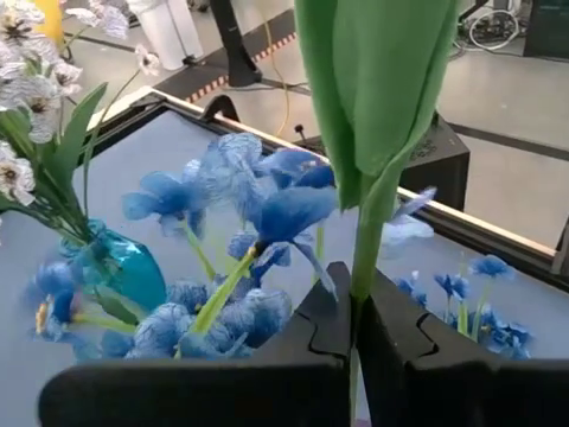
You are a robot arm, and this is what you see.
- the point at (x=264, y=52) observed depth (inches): 123.2
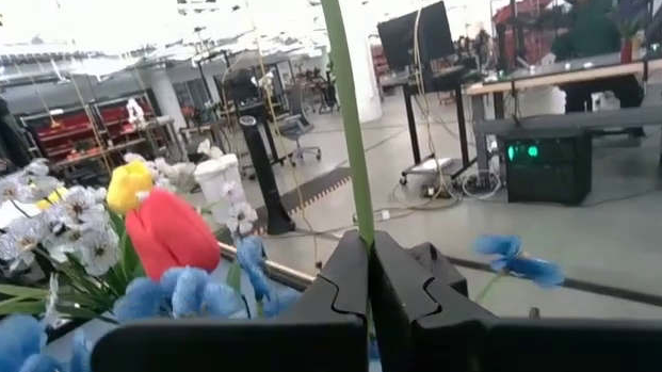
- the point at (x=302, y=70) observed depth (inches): 198.8
